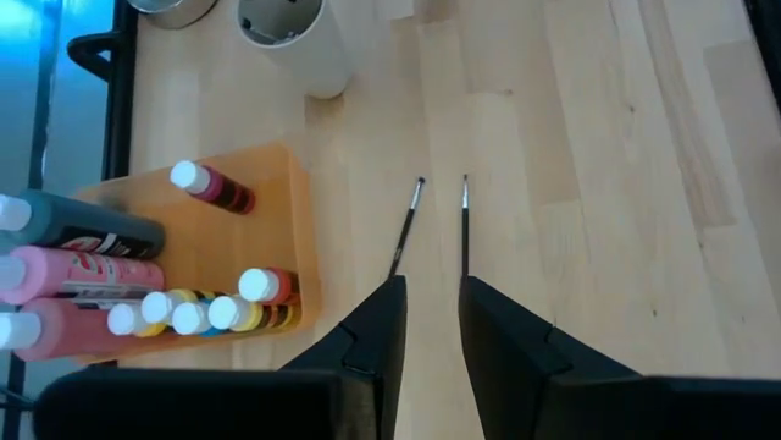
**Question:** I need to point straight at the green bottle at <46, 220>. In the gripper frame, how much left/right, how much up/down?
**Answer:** It's 12.2in left and 2.2in down.

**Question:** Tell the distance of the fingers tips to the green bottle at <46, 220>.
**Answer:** Estimated at 15.1in.

